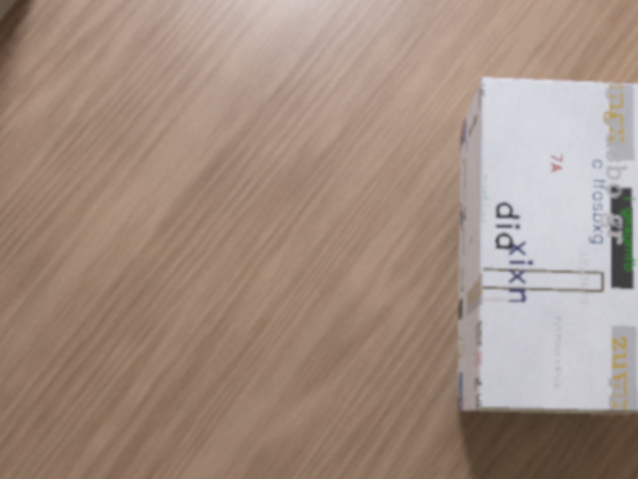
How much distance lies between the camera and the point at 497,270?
0.380 m

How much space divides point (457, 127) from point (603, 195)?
0.097m

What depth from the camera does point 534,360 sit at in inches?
14.72

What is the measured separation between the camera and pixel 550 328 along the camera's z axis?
0.376 metres

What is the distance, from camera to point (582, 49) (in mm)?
469

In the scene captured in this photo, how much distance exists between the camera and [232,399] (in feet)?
1.456

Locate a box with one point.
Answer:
(558, 249)

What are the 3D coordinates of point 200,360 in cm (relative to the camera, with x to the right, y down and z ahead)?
(-5.1, 5.2, 44.7)

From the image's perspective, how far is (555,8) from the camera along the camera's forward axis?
472 millimetres

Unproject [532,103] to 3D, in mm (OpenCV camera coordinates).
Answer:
(82, -52, 391)

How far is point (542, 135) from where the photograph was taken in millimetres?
389

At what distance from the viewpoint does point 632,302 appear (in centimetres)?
37.7

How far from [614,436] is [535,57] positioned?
0.175 metres
